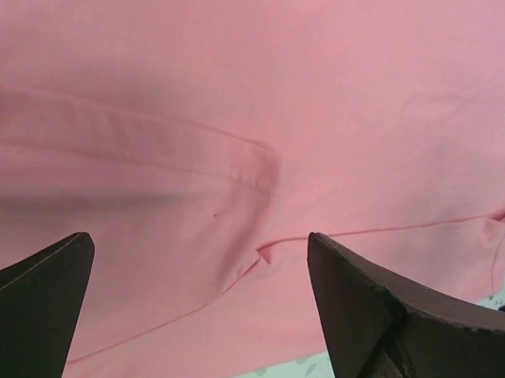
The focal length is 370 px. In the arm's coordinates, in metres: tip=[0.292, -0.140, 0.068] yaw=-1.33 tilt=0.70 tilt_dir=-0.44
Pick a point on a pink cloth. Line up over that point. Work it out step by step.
Pink cloth: at (196, 109)
Where the gripper would land: (150, 194)
Offset right in the image ≈ 0.028 m
Offset up in the image ≈ 0.044 m
Image right, in the arm's axes = (cos(yaw), sin(yaw)) = (cos(-1.33), sin(-1.33)) = (0.238, -0.971)
Image up, in the arm's axes = (-sin(yaw), cos(yaw)) = (0.971, 0.238)
Move = offset right * image right + offset up * image up = 0.028 * (0.238, -0.971) + 0.044 * (0.971, 0.238) = (0.049, -0.017) m
New position = tip + move = (0.292, -0.140) + (0.049, -0.017) = (0.341, -0.157) m
Distance to move = sqrt(0.049^2 + (-0.017)^2) = 0.052 m
Lined up before the move (within 0.02 m)? 0.052 >= 0.02, so no
